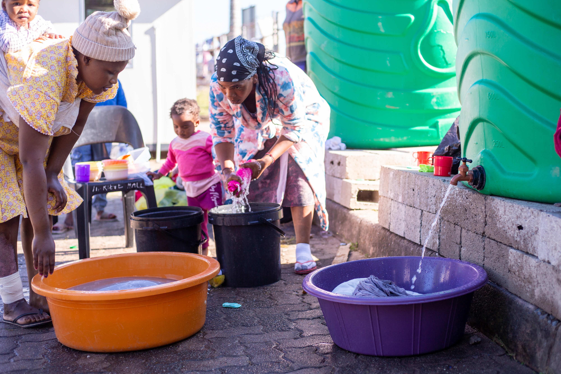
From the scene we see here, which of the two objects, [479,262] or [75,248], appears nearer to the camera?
[479,262]

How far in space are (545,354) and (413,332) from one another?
493 millimetres

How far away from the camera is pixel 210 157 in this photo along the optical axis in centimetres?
412

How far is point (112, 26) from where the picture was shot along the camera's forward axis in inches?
84.1

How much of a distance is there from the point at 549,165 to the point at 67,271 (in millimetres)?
2411

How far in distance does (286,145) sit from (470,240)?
1.37 meters

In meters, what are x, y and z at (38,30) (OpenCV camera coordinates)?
(-1.43, -0.93, 2.86)

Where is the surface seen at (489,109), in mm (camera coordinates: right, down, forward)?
(985, -363, 2279)

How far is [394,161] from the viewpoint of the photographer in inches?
175

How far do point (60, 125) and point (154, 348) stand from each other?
3.79ft

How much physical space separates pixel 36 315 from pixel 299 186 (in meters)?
1.85

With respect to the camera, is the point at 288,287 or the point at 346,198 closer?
the point at 288,287

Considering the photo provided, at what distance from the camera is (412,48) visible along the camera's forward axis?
4.53 meters

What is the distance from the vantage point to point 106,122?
441 centimetres

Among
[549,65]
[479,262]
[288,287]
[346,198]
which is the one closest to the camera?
[549,65]

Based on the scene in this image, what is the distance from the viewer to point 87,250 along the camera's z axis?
3.56 m

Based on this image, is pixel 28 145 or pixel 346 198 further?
pixel 346 198

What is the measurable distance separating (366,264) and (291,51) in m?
4.30

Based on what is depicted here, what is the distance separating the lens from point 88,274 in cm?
273

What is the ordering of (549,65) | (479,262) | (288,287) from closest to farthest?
(549,65)
(479,262)
(288,287)

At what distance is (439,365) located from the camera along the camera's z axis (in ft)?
6.60

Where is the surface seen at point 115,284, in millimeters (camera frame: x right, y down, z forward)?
(-877, 521, 2580)

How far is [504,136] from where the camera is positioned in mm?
2227
